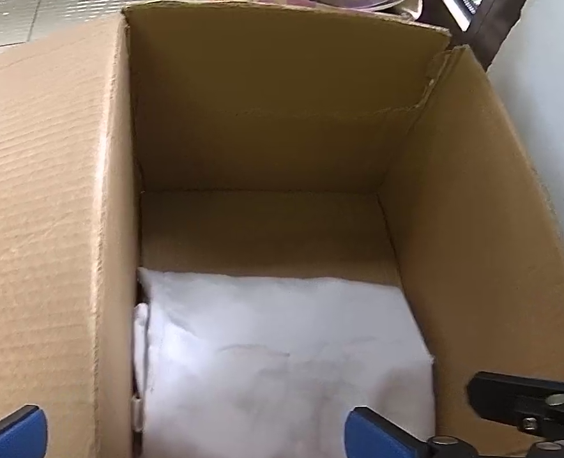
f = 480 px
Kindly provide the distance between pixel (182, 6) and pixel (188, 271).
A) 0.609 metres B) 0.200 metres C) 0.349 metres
B
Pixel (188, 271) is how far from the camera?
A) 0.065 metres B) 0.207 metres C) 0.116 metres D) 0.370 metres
D
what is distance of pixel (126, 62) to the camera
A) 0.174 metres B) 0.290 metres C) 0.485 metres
B
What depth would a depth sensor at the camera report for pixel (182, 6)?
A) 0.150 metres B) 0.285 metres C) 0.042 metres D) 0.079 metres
B
